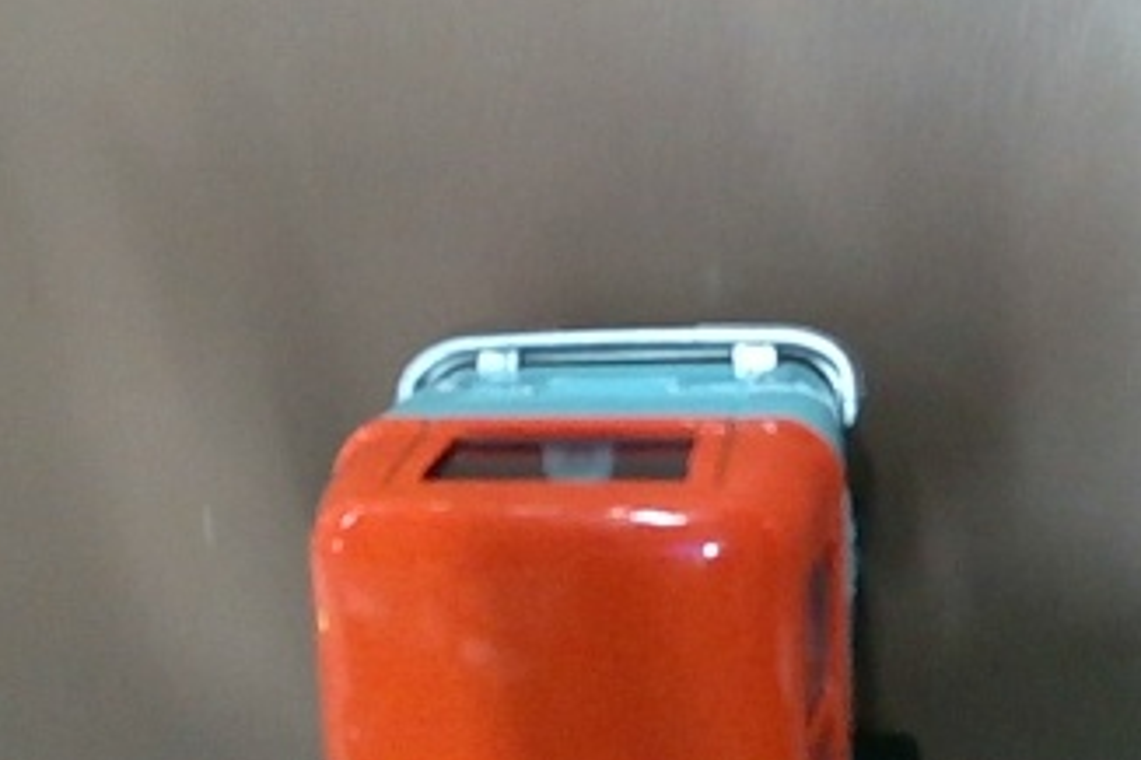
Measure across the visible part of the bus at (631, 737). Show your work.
Actual size ~ 4.5 cm
Edge pixels: (323, 737), (848, 737)
Size in pixels = 848 - 323 = 525 px
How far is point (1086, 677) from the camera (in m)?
0.16
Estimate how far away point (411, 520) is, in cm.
10.9
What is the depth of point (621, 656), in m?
0.11
